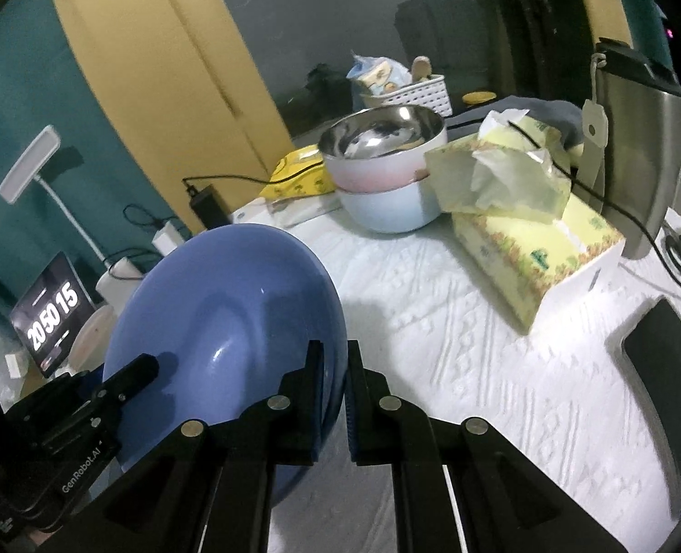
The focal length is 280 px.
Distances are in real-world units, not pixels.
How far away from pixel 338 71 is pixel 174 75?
39.8cm

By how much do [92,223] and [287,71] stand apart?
51.4cm

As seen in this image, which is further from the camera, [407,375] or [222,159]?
[222,159]

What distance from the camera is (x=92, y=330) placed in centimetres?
31.2

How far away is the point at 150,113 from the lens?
26.9 cm

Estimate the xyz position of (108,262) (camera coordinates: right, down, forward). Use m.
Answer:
(-0.407, -0.024, 0.370)

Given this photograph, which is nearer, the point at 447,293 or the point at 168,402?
the point at 168,402

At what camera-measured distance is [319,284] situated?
0.126 m

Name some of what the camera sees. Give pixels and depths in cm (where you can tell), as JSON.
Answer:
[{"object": "white textured tablecloth", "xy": [472, 340], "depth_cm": 17.0}, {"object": "white basket", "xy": [419, 94], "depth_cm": 28.0}, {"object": "clock display", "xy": [54, 318]}, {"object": "teal wall", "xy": [15, 112]}]

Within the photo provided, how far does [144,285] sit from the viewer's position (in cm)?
15.4

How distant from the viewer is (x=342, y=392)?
3.81 inches

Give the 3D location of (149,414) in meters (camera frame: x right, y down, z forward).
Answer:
(-0.122, 0.090, 0.133)

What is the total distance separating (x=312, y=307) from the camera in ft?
0.481

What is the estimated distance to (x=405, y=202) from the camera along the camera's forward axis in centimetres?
21.5

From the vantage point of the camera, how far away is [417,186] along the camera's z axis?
204mm

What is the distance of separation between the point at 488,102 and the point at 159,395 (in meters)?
0.479

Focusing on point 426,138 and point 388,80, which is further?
point 388,80

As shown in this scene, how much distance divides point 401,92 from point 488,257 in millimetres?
228
